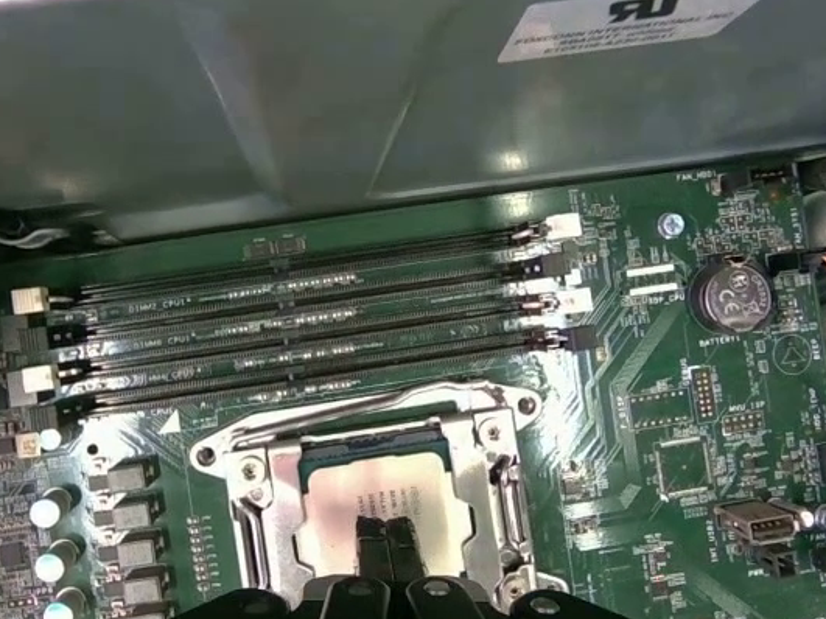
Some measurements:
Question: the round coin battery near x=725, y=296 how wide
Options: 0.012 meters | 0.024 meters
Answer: 0.024 meters

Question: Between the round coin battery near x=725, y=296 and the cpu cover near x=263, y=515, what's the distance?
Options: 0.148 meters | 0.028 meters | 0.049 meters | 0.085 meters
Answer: 0.148 meters

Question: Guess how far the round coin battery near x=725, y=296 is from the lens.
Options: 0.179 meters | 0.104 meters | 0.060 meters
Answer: 0.179 meters

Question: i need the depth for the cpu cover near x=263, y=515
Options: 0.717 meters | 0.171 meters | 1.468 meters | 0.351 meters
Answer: 0.171 meters

